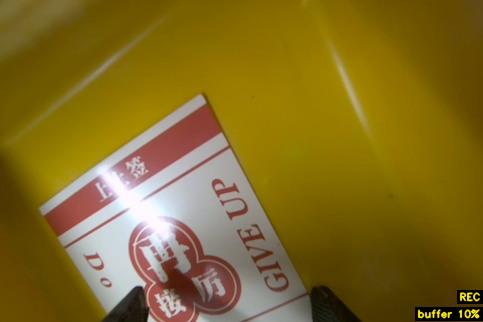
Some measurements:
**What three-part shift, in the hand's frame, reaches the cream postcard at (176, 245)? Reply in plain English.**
Approximately 2.7 cm to the left, 1.5 cm up and 1.3 cm forward.

